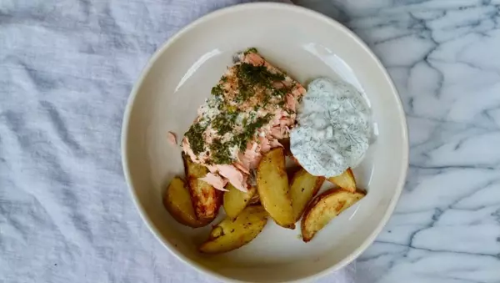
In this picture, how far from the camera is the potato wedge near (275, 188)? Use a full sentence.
The image puts the potato wedge near (275, 188) at a depth of 816 millimeters.
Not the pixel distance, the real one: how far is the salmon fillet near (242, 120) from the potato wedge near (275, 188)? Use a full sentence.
The direct distance between the salmon fillet near (242, 120) and the potato wedge near (275, 188) works out to 62 millimeters.
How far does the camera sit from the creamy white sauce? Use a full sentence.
The range from the camera to the creamy white sauce is 821 millimeters.
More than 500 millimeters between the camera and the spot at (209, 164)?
Yep.
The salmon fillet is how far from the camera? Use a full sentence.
The salmon fillet lies at roughly 818 millimeters from the camera.
